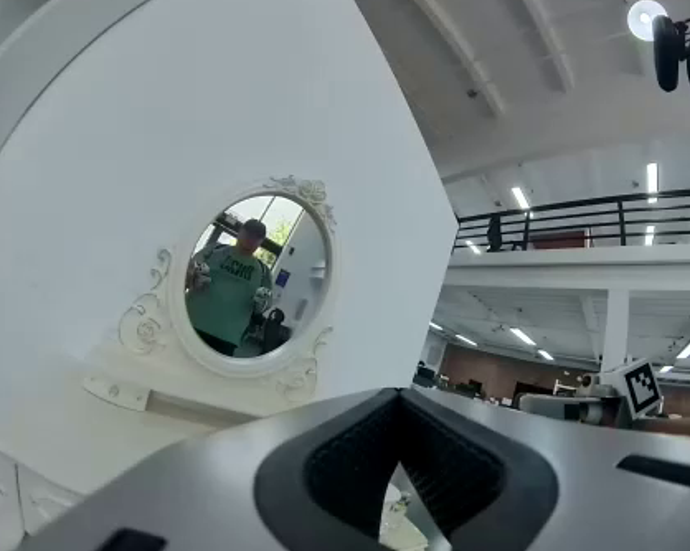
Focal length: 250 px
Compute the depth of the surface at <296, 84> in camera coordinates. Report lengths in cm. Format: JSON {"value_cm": 85.8}
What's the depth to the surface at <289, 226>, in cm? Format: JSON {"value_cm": 90.7}
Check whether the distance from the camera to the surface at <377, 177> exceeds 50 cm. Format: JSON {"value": true}
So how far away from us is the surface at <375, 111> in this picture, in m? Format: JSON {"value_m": 1.063}
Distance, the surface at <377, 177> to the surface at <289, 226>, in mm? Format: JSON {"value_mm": 462}
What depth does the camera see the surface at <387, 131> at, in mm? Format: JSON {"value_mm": 1105}
